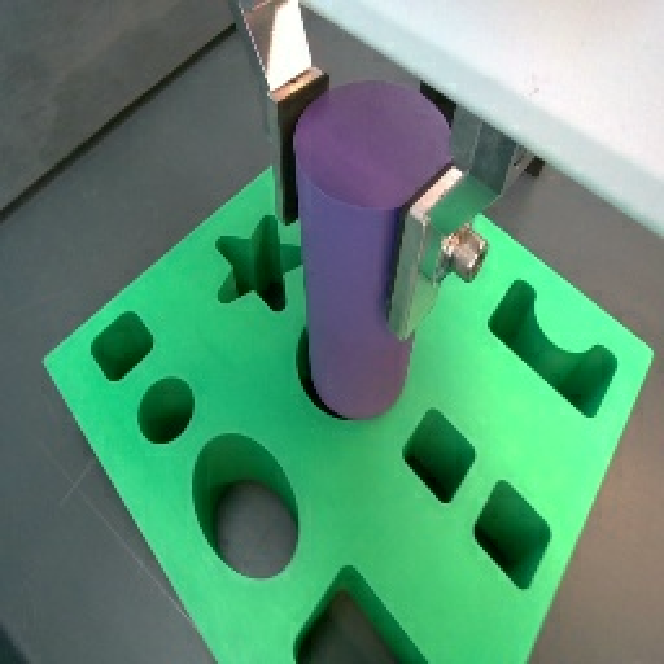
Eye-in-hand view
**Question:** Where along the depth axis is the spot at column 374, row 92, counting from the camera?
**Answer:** The camera is 14.6 centimetres from the spot at column 374, row 92.

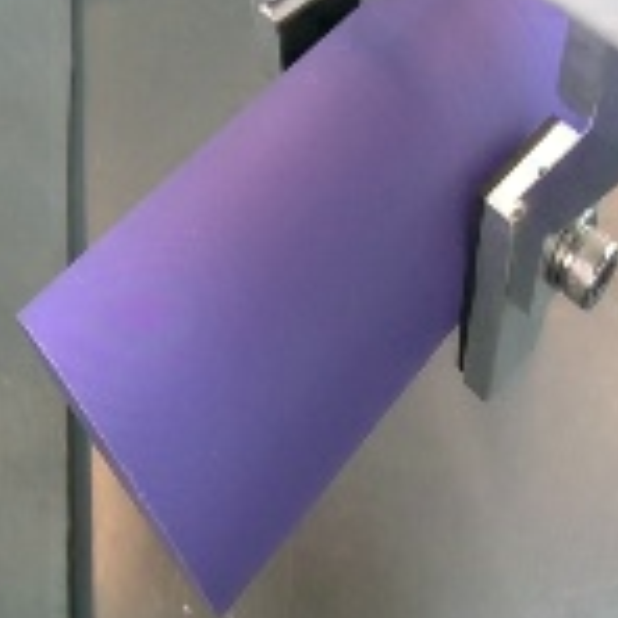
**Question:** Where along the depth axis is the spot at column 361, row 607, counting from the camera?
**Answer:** The camera is 23.9 centimetres from the spot at column 361, row 607.

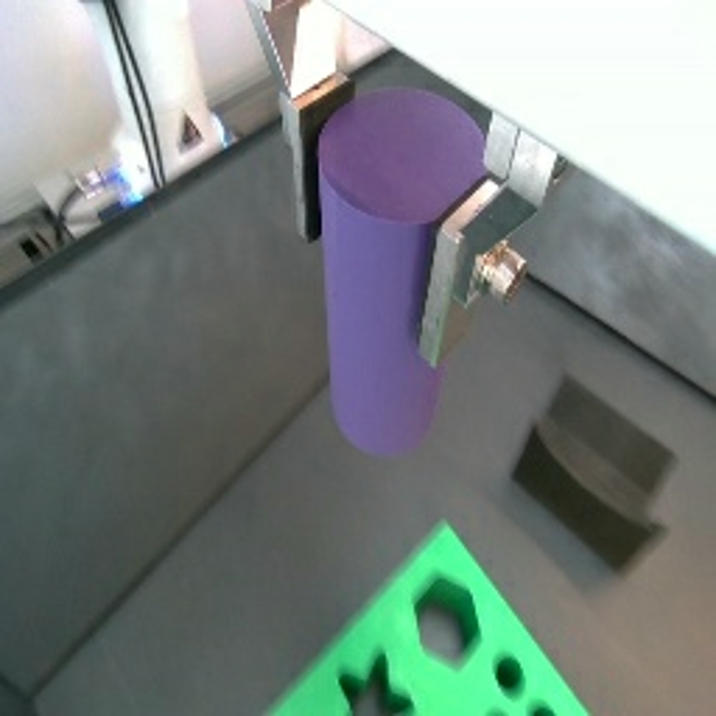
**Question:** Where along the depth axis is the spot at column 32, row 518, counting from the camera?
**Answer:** The camera is 35.6 centimetres from the spot at column 32, row 518.

